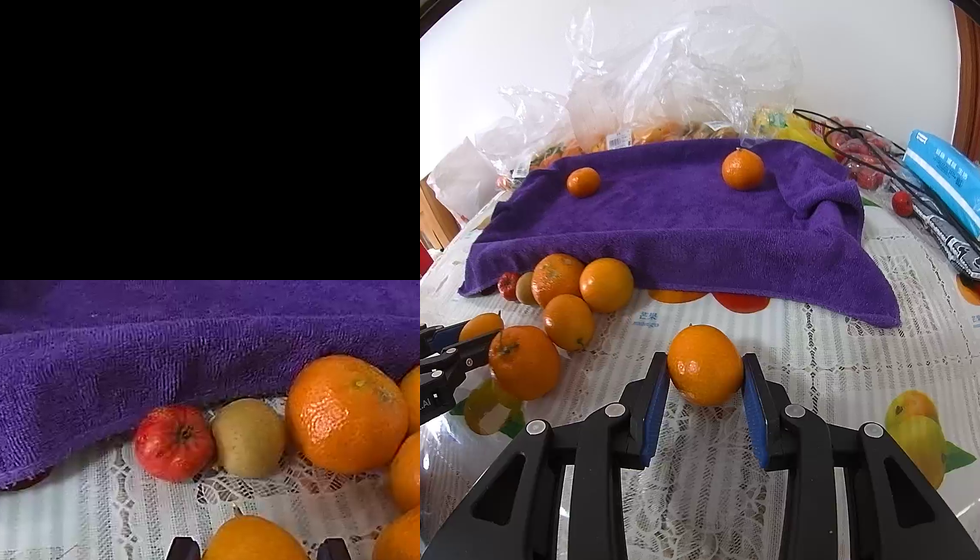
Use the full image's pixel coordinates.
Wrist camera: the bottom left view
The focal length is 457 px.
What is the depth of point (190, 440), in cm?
13.8
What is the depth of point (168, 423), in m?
0.137
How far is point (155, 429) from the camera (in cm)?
13.5
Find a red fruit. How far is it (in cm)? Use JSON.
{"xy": [175, 442], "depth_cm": 13.6}
